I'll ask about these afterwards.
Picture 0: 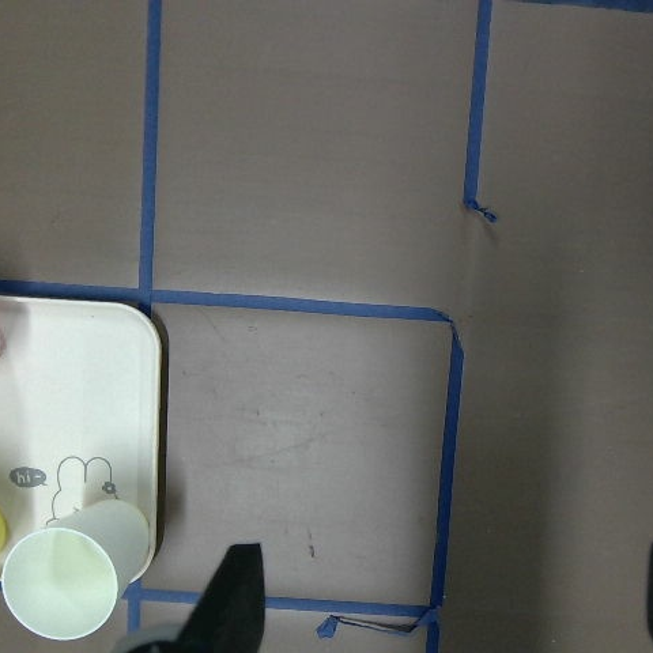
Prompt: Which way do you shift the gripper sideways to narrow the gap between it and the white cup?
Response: Left.

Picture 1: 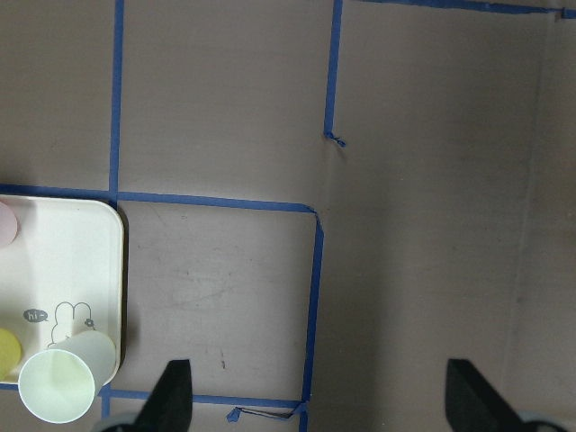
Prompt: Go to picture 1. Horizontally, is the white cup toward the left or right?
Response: Left.

